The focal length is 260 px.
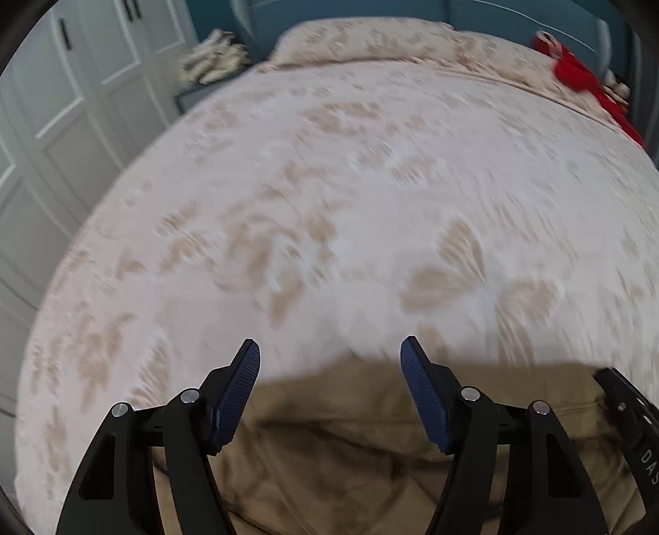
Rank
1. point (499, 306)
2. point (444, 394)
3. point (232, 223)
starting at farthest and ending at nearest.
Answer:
point (232, 223) → point (499, 306) → point (444, 394)

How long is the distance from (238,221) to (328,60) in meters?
0.745

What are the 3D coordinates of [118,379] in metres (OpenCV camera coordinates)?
(-0.205, 0.105, 0.173)

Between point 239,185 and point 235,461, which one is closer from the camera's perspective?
point 235,461

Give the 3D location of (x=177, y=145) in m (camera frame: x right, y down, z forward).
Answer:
(-0.319, -0.261, 0.440)

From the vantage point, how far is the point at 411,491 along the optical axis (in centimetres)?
11.1

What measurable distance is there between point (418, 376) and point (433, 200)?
0.201 meters

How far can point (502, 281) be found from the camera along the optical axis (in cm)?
18.3

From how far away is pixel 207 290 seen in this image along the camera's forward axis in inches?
8.55

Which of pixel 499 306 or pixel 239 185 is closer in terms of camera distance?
pixel 499 306

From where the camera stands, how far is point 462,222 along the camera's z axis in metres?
0.222

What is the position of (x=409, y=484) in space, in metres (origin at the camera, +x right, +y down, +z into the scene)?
(0.050, 0.134, 0.114)

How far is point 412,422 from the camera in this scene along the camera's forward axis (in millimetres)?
138

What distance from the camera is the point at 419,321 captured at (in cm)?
17.7

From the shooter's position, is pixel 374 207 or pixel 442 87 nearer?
pixel 374 207

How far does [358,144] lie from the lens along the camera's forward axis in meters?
0.320

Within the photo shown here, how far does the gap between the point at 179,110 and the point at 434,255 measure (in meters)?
1.589

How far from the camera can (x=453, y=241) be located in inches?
8.34

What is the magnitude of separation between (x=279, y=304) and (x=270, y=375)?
0.056 metres

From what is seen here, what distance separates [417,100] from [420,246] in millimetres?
369

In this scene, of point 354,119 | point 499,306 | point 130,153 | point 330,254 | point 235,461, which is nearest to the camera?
point 235,461

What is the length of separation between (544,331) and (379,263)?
6.00 inches

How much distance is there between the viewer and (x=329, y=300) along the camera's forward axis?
0.646 feet
